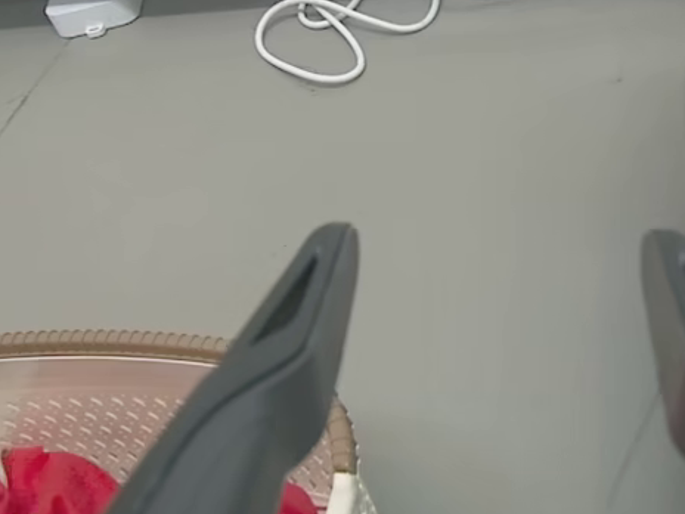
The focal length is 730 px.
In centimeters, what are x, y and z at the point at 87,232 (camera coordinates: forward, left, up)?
(65.8, 20.7, 2.2)

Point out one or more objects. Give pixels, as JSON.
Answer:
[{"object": "coiled white cable", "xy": [326, 24]}]

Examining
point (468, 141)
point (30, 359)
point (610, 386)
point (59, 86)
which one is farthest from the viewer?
point (59, 86)

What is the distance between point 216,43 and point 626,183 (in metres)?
0.453

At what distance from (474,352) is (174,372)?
19.9cm

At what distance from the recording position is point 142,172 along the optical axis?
2.246 feet

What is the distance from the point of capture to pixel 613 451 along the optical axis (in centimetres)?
41.9

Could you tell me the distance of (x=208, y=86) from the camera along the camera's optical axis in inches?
28.82

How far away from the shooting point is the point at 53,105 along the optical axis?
2.562 ft

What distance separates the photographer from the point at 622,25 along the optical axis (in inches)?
24.59

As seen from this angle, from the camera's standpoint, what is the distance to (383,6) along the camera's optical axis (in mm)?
730

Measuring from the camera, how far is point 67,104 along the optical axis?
77.8 centimetres

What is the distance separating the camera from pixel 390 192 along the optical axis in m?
0.587

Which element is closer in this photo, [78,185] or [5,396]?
[5,396]

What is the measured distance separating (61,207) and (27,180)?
2.30 inches

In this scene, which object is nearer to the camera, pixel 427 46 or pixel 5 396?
pixel 5 396

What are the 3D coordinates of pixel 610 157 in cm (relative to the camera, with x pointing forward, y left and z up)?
(54.2, -21.0, 7.8)

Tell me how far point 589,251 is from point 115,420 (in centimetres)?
31.7
